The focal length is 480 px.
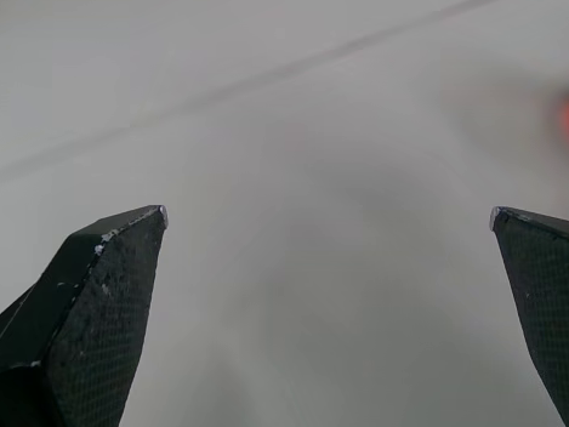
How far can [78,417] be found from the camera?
6.4 cm

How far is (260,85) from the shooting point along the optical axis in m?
0.26

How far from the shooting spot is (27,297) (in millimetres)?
64

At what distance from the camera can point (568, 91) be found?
0.840ft

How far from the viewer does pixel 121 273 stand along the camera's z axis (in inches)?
3.05

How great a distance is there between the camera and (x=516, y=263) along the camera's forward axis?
94 mm

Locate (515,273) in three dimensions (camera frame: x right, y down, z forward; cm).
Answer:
(4.5, 1.2, 9.4)

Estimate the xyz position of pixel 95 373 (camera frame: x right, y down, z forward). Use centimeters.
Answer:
(-2.6, 2.2, 6.8)

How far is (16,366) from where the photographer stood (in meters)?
0.06

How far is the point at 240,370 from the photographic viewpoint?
127 millimetres

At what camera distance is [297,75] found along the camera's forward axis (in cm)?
26.0

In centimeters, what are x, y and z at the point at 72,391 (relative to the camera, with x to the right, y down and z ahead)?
(-2.7, 2.3, 6.2)
